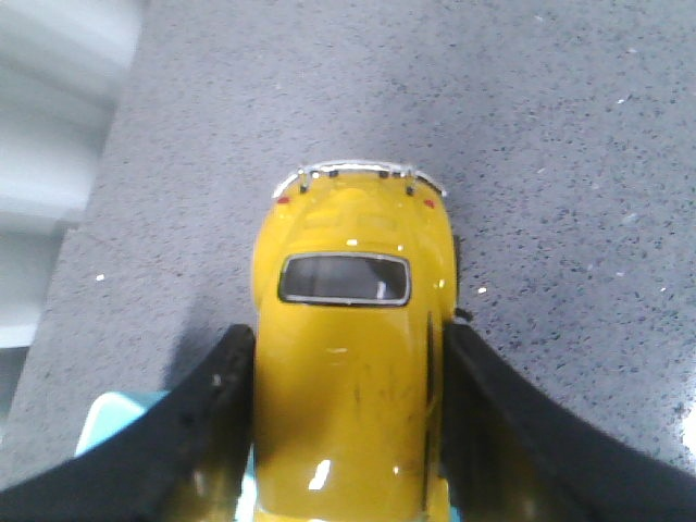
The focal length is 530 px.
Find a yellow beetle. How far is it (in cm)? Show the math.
Position in the image: (356, 265)
Edges: (258, 341), (442, 341)
Span in pixels = 442 - 258 = 184 px
True span ≈ 3.5 cm
Depth = focal length · true span / span in pixels = 530 · 3.5 / 184 = 10.1 cm
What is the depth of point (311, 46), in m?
0.352
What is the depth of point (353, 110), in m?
0.335
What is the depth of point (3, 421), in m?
0.413
